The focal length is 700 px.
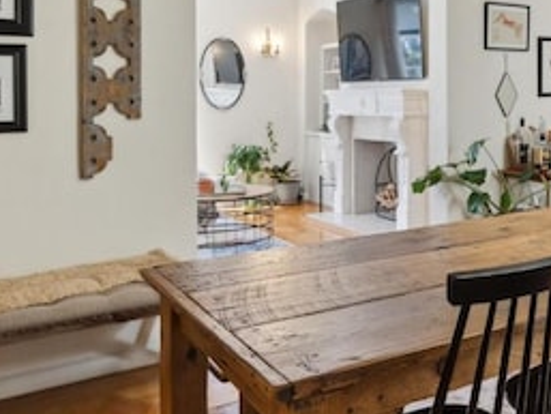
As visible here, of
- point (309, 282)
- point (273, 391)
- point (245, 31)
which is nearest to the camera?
point (273, 391)

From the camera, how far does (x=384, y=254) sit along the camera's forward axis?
82.1 inches

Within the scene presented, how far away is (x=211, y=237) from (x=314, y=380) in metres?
5.31

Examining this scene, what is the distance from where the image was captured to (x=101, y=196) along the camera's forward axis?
3.38 m

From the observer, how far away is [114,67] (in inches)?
130

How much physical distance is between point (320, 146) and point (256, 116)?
84 cm

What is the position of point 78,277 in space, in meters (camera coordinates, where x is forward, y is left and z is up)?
(3.15, 0.79, -0.28)

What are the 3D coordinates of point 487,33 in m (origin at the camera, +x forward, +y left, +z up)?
(4.24, -1.35, 1.11)

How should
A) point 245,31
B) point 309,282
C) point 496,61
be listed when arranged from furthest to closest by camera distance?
point 245,31, point 496,61, point 309,282

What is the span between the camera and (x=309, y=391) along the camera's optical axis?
123 centimetres

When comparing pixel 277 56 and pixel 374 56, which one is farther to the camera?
pixel 277 56

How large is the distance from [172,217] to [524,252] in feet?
6.40

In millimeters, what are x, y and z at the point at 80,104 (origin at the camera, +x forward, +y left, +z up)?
(3261, 833, 462)

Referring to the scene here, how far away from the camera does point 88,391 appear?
10.8ft

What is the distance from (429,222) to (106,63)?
90.1 inches

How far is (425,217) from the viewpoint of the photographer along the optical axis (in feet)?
15.1

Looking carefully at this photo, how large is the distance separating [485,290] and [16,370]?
2634 millimetres

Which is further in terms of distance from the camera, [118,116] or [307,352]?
[118,116]

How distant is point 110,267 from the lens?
3299 millimetres

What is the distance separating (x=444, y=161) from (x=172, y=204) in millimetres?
1737

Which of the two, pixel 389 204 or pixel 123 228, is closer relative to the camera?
pixel 123 228

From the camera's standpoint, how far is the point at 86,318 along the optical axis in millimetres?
2881

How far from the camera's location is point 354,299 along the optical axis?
166cm
